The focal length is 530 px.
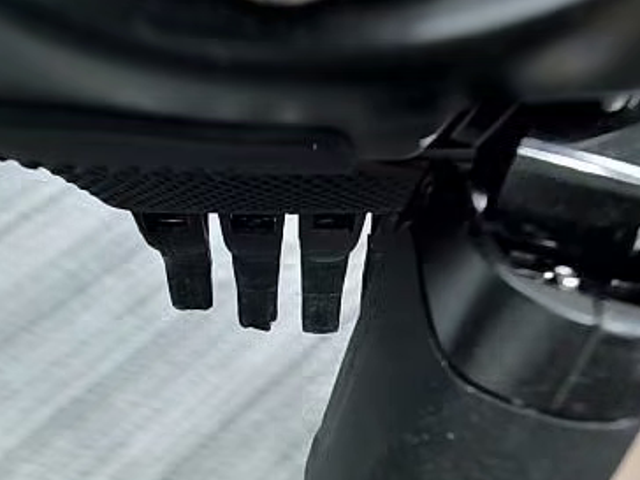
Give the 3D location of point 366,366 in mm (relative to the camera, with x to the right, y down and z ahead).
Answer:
(7, 18, 74)

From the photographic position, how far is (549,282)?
0.06m

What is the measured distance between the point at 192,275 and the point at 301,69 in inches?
4.23

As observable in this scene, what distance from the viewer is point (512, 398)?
0.06 m

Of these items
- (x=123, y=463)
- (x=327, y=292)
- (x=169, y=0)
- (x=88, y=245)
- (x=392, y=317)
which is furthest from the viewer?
(x=88, y=245)

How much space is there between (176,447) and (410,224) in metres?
0.53

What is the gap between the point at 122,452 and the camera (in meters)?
0.52

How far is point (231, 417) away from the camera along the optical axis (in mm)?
550

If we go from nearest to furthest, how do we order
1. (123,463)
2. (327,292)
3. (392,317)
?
(392,317), (327,292), (123,463)

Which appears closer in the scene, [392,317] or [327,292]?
[392,317]

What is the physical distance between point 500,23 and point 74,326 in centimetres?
59.9

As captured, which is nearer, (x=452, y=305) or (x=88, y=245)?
(x=452, y=305)

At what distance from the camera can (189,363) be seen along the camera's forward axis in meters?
0.57

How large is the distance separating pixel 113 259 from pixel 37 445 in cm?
21.5

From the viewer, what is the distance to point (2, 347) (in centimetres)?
54.3

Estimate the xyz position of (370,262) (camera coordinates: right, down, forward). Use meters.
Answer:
(0.008, 0.004, 0.087)

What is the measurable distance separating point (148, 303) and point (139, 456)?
16.7 centimetres

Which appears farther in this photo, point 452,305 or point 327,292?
point 327,292

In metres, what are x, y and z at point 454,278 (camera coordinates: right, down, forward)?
(0.016, 0.005, 0.064)

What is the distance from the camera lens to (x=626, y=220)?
65mm

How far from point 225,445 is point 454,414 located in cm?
52.3

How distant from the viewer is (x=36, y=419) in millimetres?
517

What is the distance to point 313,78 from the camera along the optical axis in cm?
5.4
